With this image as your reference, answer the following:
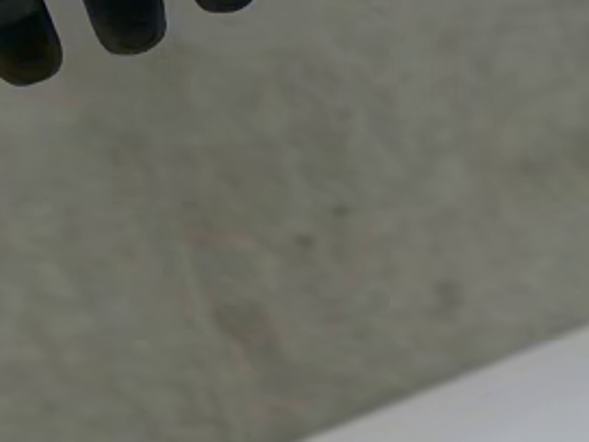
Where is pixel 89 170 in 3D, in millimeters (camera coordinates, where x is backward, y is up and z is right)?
(-640, 35, -146)

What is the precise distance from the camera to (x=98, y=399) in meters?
0.625

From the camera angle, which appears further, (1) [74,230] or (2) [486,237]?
(2) [486,237]

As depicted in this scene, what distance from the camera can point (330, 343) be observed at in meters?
0.687

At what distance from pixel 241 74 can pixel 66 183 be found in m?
0.157

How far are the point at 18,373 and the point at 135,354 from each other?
0.264 ft

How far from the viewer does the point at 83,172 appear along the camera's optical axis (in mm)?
638

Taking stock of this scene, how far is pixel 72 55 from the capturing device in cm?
64.3

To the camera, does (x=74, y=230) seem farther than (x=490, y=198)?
No

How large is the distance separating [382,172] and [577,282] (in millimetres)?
221

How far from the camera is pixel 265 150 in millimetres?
684

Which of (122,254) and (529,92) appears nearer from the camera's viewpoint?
(122,254)

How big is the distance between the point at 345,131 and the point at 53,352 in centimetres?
28.5

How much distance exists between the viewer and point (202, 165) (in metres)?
0.667

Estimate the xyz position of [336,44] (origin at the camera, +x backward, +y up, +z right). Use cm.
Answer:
(-71.2, 14.2, 3.6)

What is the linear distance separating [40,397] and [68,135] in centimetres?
18.7

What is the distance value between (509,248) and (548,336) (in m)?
0.091

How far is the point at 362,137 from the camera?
71.3 centimetres

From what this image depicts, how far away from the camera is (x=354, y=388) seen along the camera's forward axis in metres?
0.689

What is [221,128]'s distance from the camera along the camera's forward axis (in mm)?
675

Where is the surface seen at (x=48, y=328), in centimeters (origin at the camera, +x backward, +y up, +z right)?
(-61.9, -7.7, -17.3)
